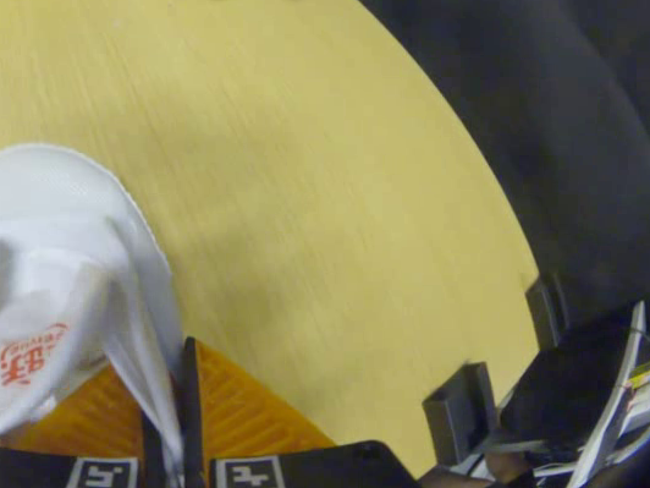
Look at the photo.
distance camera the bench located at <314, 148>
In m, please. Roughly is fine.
0.26 m
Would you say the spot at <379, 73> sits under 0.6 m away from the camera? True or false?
true
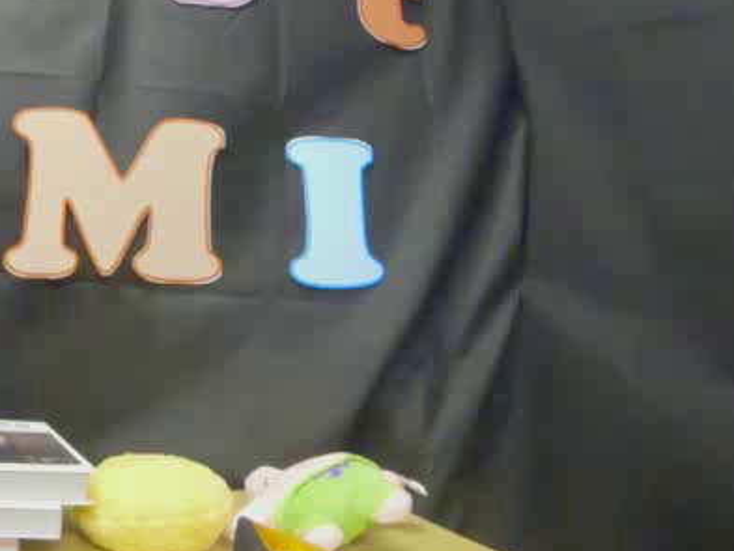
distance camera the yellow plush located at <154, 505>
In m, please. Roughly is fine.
0.53 m
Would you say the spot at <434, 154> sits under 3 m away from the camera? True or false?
true
